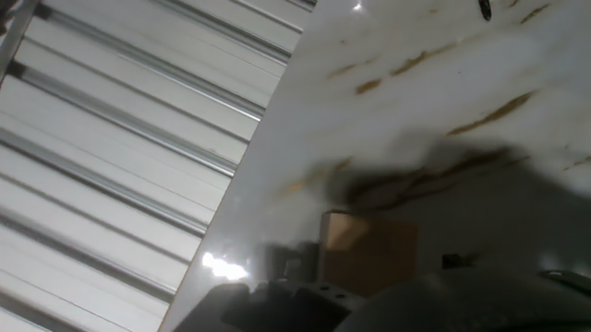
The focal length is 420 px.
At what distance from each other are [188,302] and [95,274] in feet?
0.206

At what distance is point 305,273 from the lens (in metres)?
0.278

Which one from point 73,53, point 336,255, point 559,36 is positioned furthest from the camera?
point 559,36

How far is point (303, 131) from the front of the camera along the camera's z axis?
0.959 ft

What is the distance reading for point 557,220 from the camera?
0.292 meters

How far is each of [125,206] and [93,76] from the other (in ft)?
0.307

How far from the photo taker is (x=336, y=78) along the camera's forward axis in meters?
0.300

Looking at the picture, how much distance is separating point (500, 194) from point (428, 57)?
0.360 feet

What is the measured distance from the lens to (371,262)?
23.4 centimetres

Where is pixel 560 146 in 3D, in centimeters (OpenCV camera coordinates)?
(18.6, -1.5, 30.1)

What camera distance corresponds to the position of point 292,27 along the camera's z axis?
0.304 meters

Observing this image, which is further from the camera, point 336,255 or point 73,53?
point 73,53

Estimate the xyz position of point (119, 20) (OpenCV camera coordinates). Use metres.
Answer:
(-0.129, -0.104, 0.297)

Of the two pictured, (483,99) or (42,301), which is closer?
(42,301)

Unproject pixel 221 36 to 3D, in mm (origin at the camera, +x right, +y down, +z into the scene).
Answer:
(-58, -94, 300)

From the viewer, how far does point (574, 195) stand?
0.971ft

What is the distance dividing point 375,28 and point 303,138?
0.325 feet

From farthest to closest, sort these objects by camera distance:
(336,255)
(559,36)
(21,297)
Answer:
1. (559,36)
2. (21,297)
3. (336,255)

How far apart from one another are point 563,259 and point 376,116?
0.162 metres

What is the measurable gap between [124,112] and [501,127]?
0.872 ft

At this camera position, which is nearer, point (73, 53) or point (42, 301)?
point (42, 301)

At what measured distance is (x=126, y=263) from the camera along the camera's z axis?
27.4 cm

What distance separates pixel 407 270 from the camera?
23.4 centimetres
